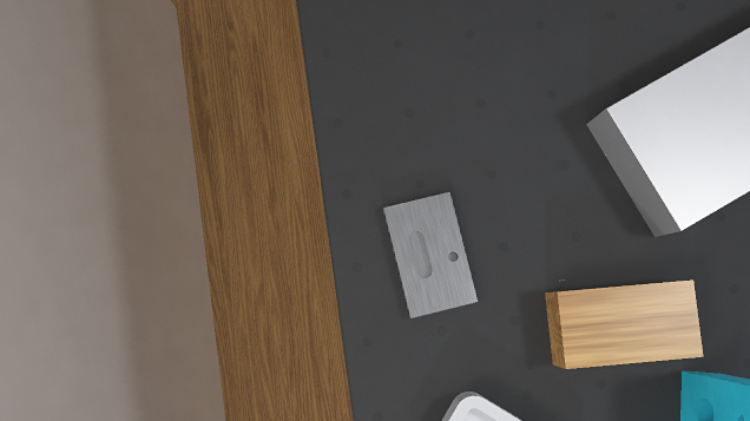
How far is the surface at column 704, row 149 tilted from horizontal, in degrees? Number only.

0

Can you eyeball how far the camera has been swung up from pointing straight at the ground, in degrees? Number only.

9

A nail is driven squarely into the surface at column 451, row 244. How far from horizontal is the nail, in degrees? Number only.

90

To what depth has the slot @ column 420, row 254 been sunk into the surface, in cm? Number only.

0.4

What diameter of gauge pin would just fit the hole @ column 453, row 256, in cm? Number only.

0.8

